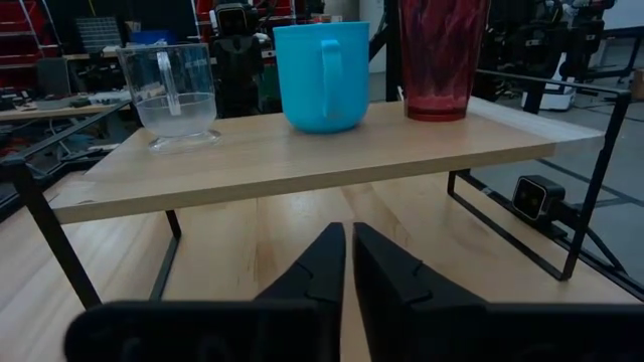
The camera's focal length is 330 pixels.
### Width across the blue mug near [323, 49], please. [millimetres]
80 millimetres

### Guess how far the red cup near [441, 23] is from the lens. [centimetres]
29.2 centimetres

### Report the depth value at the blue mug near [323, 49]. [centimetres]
24.7 centimetres

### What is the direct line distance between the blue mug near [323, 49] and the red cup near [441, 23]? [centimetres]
12.3 centimetres

